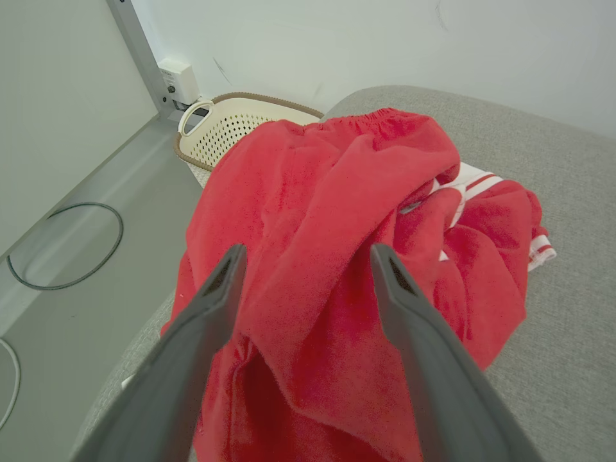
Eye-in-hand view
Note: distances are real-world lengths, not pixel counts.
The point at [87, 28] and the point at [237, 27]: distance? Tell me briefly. Looks like 27.3 centimetres.
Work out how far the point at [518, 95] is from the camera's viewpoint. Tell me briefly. It's roughly 40.8 centimetres from the lens.
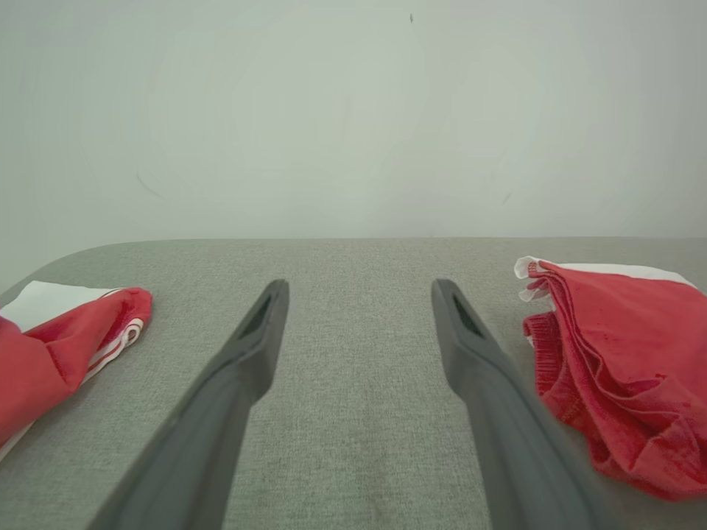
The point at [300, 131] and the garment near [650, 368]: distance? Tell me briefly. Looks like 46.3 centimetres.
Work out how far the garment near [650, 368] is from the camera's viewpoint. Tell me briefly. It's roughly 16.6 centimetres from the lens.
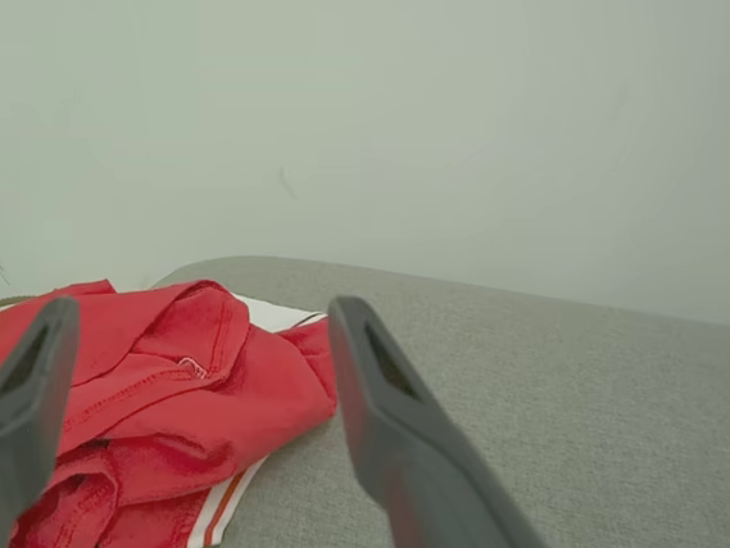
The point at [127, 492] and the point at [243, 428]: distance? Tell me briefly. Looks like 5.6 centimetres.
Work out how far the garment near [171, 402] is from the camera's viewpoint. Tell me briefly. It's roughly 26.9 centimetres from the lens.
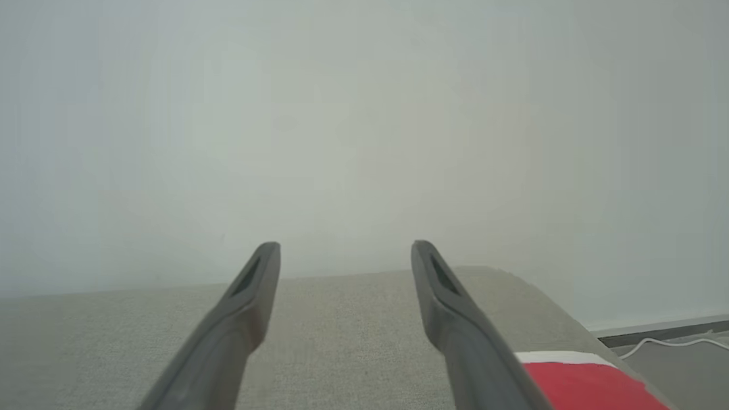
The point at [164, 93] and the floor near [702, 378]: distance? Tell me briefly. Looks like 118.6 centimetres.
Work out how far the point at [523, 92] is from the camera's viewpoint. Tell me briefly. It's roughly 53.0 centimetres from the lens.
